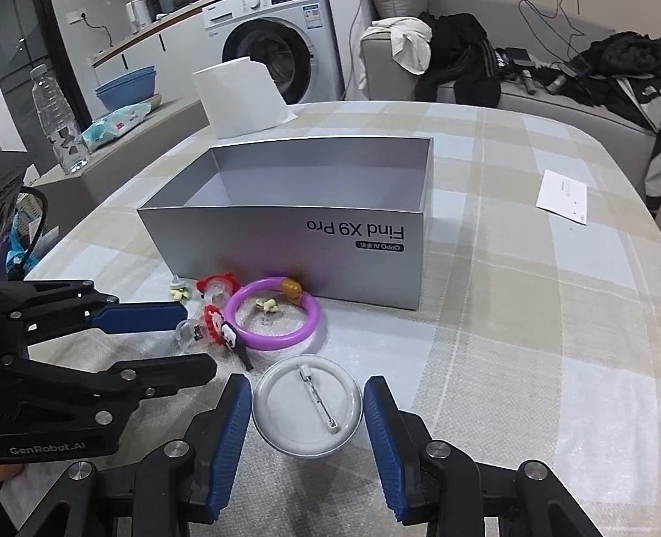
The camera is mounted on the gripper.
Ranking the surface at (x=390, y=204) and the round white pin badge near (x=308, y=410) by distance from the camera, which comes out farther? surface at (x=390, y=204)
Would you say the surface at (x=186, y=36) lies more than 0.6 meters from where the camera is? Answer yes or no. Yes.
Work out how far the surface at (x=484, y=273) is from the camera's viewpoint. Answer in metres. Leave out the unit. 0.199
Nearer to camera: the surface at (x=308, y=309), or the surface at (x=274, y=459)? surface at (x=274, y=459)
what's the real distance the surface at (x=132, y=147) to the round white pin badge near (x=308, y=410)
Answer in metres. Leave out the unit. 0.570
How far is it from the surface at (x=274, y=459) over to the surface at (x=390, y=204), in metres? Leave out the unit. 0.185
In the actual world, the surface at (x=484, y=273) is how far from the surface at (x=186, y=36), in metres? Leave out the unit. 1.886
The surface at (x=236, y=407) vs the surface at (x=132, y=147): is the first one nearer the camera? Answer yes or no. Yes.
